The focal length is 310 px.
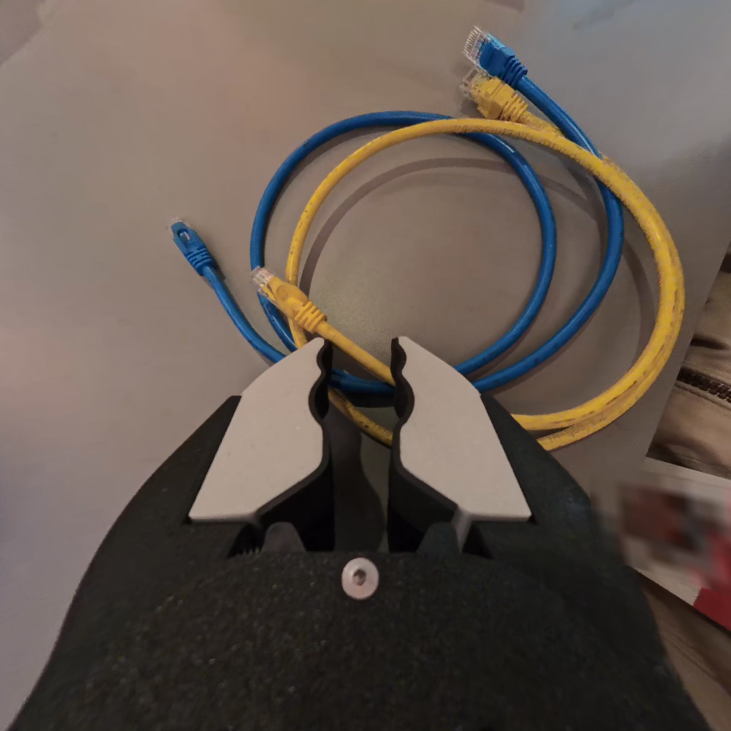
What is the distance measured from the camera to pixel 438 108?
18.5cm

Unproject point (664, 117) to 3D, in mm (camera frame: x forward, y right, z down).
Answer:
(174, 169, -140)

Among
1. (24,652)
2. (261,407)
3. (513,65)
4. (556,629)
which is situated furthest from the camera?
(513,65)

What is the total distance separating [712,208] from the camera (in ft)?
0.522

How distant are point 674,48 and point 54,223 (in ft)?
1.261

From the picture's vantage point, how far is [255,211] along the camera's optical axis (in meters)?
0.175

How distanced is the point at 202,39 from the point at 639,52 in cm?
28.1

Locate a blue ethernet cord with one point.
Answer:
(403, 122)

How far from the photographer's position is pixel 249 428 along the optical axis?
82mm

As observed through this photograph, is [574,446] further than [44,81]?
No

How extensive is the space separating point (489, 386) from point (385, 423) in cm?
5.0

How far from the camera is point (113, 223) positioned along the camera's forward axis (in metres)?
0.178

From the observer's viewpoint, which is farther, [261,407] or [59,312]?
[59,312]

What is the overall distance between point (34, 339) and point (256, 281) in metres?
0.129

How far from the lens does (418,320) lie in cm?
15.4

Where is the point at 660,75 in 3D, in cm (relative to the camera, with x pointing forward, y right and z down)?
(18.1, 17.4, -17.1)

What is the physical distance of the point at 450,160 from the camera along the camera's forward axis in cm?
17.6

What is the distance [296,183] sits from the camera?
178 mm

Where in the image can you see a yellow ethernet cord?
(648, 221)
